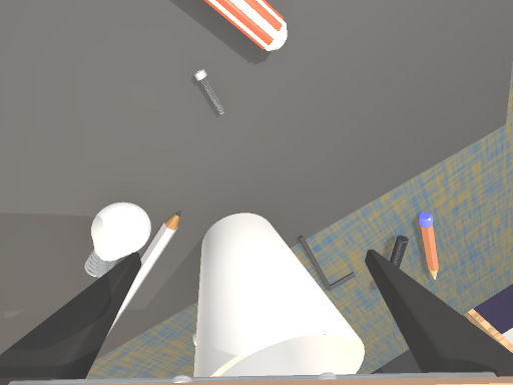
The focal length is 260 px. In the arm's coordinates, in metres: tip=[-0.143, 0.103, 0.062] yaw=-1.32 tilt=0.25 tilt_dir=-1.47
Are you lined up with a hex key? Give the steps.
Hex key: pixel (319, 269)
Going straight down, the gripper lands at: (251, 250)
Offset right in the image ≈ 0.056 m
Offset up in the image ≈ -0.059 m
Image right, in the arm's axes = (cos(yaw), sin(yaw)) = (cos(-1.32), sin(-1.32)) = (0.248, -0.969)
Image up, in the arm's axes = (-sin(yaw), cos(yaw)) = (0.969, 0.248)
Move = offset right · image right + offset up · image up = 0.056 · (0.248, -0.969) + (-0.059) · (0.969, 0.248) = (-0.043, -0.069) m
Target = tip + move = (-0.143, 0.103) + (-0.043, -0.069) = (-0.186, 0.034) m
Distance to move = √((-0.043)² + (-0.069)²) = 0.081 m
Lined up (within 0.02 m)? 0.081 ≥ 0.02, so no
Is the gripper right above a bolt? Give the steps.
Bolt: pixel (209, 89)
Going straight down, the gripper lands at: (251, 250)
Offset right in the image ≈ -0.010 m
Offset up in the image ≈ 0.067 m
Image right, in the arm's axes = (cos(yaw), sin(yaw)) = (cos(-1.32), sin(-1.32)) = (0.248, -0.969)
Image up, in the arm's axes = (-sin(yaw), cos(yaw)) = (0.969, 0.248)
Move = offset right · image right + offset up · image up = -0.010 · (0.248, -0.969) + 0.067 · (0.969, 0.248) = (0.062, 0.026) m
Target = tip + move = (-0.143, 0.103) + (0.062, 0.026) = (-0.081, 0.129) m
Distance to move = √(0.062² + 0.026²) = 0.067 m
Lined up (within 0.02 m)? 0.067 ≥ 0.02, so no
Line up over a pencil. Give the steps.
Pencil: pixel (150, 258)
Going straight down, the gripper lands at: (251, 250)
Offset right in the image ≈ -0.050 m
Offset up in the image ≈ -0.016 m
Image right, in the arm's axes = (cos(yaw), sin(yaw)) = (cos(-1.32), sin(-1.32)) = (0.248, -0.969)
Image up, in the arm's axes = (-sin(yaw), cos(yaw)) = (0.969, 0.248)
Move = offset right · image right + offset up · image up = -0.050 · (0.248, -0.969) + (-0.016) · (0.969, 0.248) = (-0.028, 0.044) m
Target = tip + move = (-0.143, 0.103) + (-0.028, 0.044) = (-0.171, 0.147) m
Distance to move = √((-0.028)² + 0.044²) = 0.052 m
Lined up before the move (within 0.02 m)? 0.052 ≥ 0.02, so no
